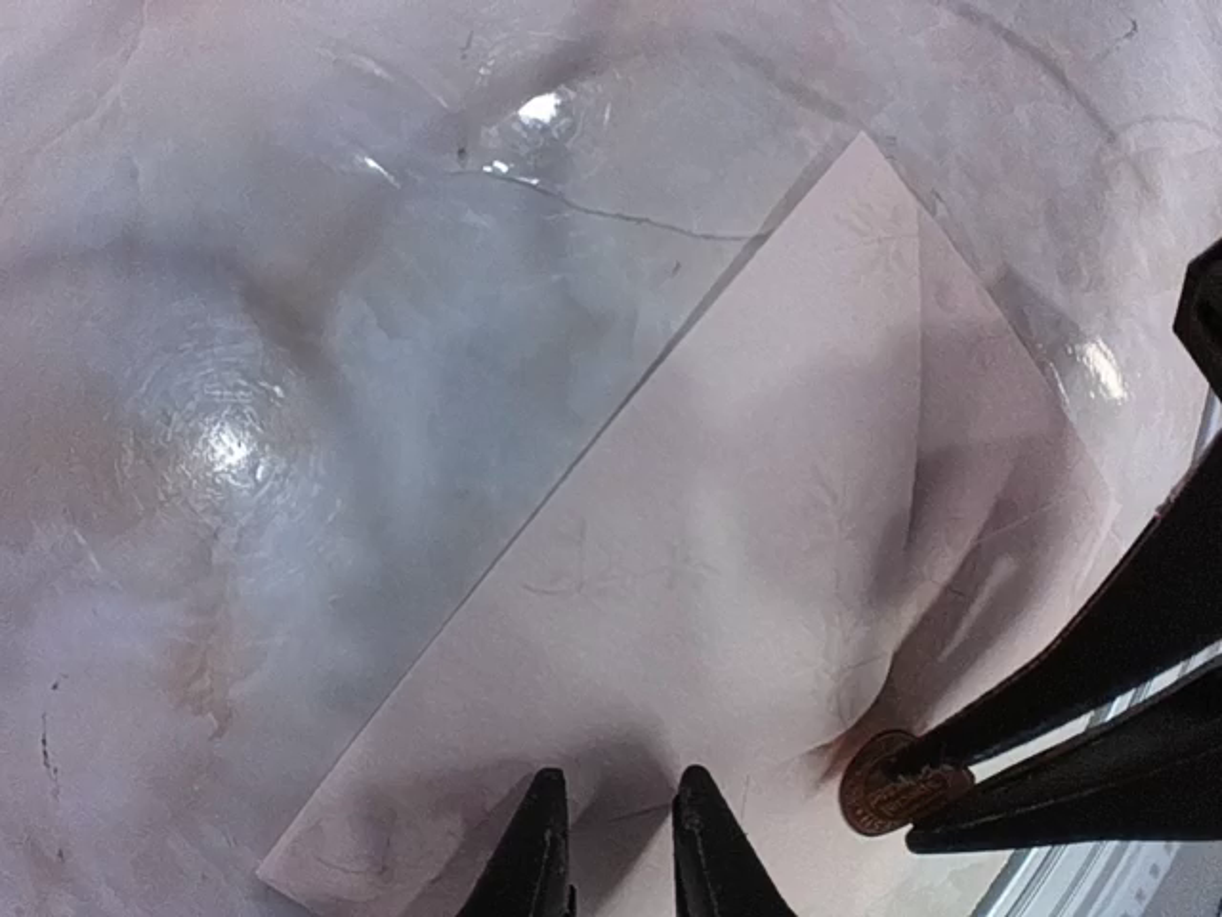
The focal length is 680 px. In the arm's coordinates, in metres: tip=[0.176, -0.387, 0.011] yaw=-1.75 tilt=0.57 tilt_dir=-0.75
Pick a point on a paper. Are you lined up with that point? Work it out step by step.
Paper: pixel (707, 602)
Going straight down, the gripper lands at: (611, 780)
Error right in the image ≈ 0.016 m
Error up in the image ≈ 0.028 m
Image right, in the arm's axes = (cos(yaw), sin(yaw)) = (cos(-1.75), sin(-1.75)) = (-0.178, -0.984)
Image up, in the arm's axes = (-sin(yaw), cos(yaw)) = (0.984, -0.178)
Move = error right × image right + error up × image up = 0.016 × (-0.178, -0.984) + 0.028 × (0.984, -0.178) = (0.025, -0.021) m
Goal = tip + move = (0.176, -0.387) + (0.025, -0.021) = (0.201, -0.408) m
Distance to move = √(0.025² + (-0.021)²) = 0.033 m
Lined up (within 0.02 m)? 0.033 ≥ 0.02, so no
